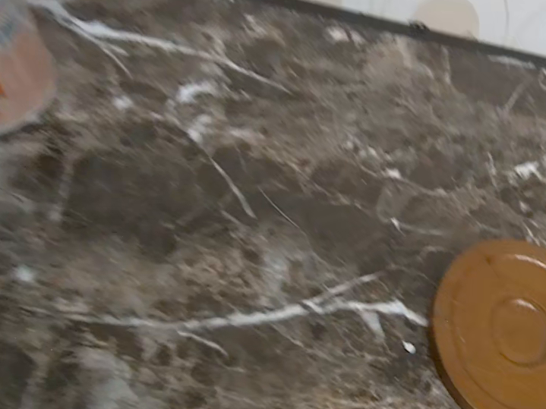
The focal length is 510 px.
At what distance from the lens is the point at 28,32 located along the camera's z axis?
30.5 cm

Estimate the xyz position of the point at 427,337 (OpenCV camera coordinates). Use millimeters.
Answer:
(84, 68, 263)

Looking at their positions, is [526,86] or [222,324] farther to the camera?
[526,86]

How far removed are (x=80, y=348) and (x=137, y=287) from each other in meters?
0.036

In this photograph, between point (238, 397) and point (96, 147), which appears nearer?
point (238, 397)

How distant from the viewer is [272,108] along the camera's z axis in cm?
33.7

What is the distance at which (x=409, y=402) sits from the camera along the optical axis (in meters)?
0.245

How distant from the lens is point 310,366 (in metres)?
0.254

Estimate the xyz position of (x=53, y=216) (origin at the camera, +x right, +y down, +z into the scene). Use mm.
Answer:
(-103, 8, 294)

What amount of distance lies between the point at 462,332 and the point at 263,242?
11.8 cm

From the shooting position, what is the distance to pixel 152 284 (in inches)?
10.87

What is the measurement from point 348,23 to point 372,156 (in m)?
0.109

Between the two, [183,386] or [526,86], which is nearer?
[183,386]

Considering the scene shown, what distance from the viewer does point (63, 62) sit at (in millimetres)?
345

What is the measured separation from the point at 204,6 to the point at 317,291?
0.201 metres

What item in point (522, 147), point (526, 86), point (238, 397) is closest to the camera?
point (238, 397)

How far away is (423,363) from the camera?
25.6cm

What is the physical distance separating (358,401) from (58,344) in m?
0.139

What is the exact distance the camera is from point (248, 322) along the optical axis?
0.266 m

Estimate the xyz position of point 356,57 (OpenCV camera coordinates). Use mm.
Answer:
(60, -94, 363)

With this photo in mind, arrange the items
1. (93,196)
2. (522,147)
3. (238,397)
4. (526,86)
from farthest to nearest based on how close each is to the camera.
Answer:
1. (526,86)
2. (522,147)
3. (93,196)
4. (238,397)

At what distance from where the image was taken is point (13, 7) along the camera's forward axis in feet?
0.955

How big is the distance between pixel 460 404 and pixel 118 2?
309 mm
